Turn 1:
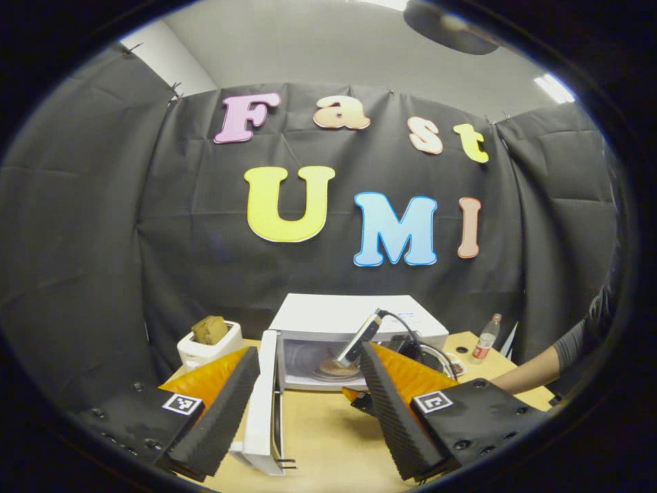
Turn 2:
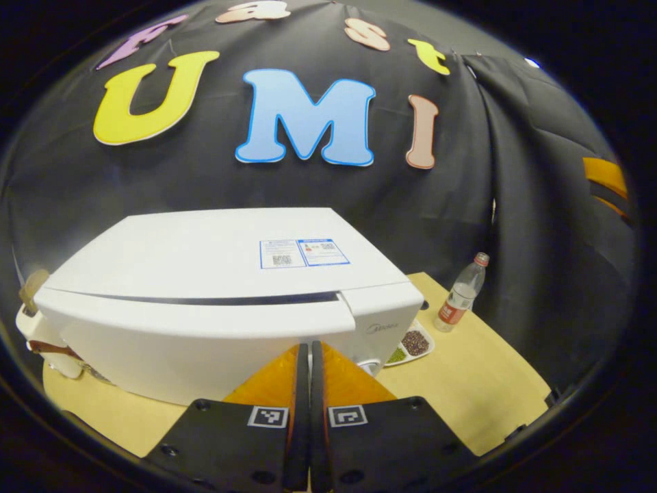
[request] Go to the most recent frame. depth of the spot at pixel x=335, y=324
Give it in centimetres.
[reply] 15.0
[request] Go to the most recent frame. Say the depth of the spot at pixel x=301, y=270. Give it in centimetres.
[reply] 20.5
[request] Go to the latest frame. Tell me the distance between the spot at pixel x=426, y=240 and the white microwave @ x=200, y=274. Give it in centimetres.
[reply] 80.5
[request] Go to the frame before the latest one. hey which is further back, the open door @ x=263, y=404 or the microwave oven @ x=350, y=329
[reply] microwave oven
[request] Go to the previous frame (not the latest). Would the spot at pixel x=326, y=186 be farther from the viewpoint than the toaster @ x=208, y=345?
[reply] Yes
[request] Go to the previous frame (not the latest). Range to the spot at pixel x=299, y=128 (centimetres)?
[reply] 83.7
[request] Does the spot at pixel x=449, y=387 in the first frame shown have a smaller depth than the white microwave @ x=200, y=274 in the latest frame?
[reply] Yes
